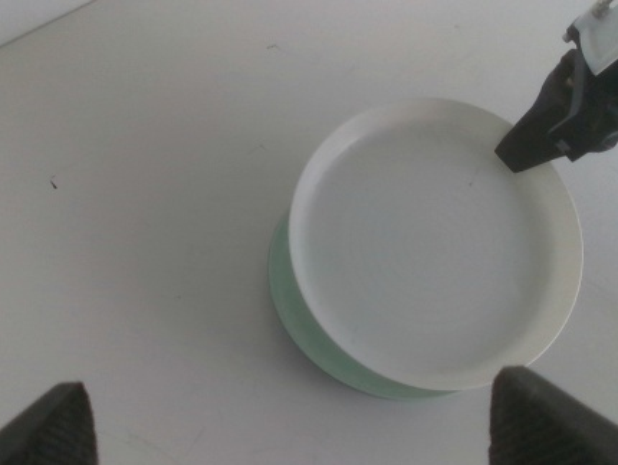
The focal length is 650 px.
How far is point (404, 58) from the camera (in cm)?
59.3
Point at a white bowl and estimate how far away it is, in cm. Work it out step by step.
Location: (427, 251)
Edge pixels: (370, 393), (493, 114)
Size in pixels = √((493 − 370)² + (393 − 114)²) = 305 px
True size ≈ 19.4 cm
Depth = focal length × true size ÷ size in pixels = 650 × 19.4 ÷ 305 = 41.3 cm
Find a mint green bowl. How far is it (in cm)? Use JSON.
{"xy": [312, 339], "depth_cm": 42.3}
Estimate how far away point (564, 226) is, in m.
0.401
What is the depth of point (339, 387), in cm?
44.2
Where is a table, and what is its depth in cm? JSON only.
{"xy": [33, 216], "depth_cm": 49.4}
